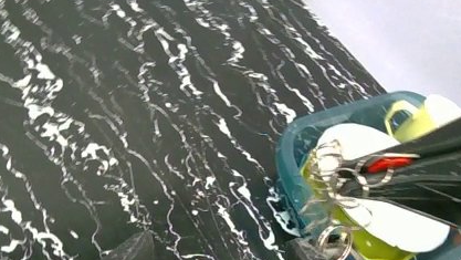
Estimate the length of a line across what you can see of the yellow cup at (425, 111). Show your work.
True size ~ 10.0 cm
Opposite edges: (386, 128), (450, 101)
Apparent size = sqrt((450 - 386)**2 + (128 - 101)**2) = 69 px
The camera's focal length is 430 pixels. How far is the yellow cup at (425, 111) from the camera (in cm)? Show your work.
Depth = focal length * true size / apparent size = 430 * 10.0 / 69 = 62.3 cm
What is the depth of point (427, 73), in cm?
81.3
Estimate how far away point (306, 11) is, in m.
0.887
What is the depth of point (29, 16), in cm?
60.7
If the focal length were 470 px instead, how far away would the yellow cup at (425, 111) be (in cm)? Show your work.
Depth = focal length * true size / apparent size = 470 * 10.0 / 69 = 68.1 cm
